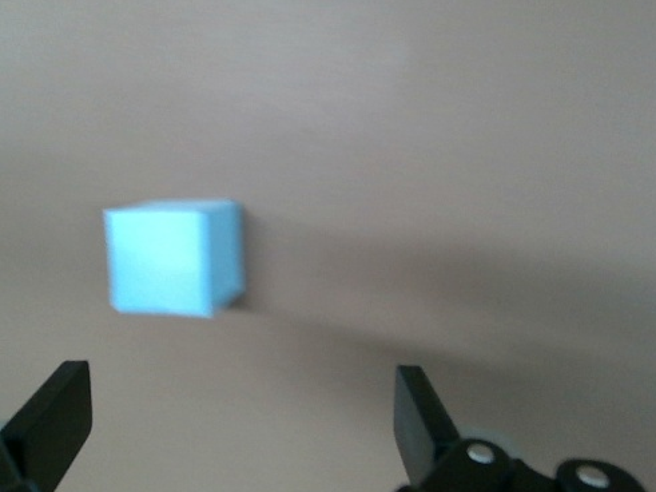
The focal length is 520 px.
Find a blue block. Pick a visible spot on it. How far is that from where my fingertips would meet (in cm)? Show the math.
Where the fingertips would meet: pixel (247, 375), depth: about 16.4 cm
Blue block: pixel (173, 258), depth: about 29.9 cm
Ahead = object depth - fingertip depth = 29.9 - 16.4 = 13.5 cm
Right of the fingertips: about -5.2 cm
Down from the fingertips: about -1.8 cm
Distance = sqrt(ahead^2 + right^2 + down^2) = sqrt(13.5^2 + (-5.2)^2 + (-1.8)^2) = 14.6 cm
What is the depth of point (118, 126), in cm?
36.0
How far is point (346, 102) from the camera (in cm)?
32.5
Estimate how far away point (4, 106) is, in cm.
37.9
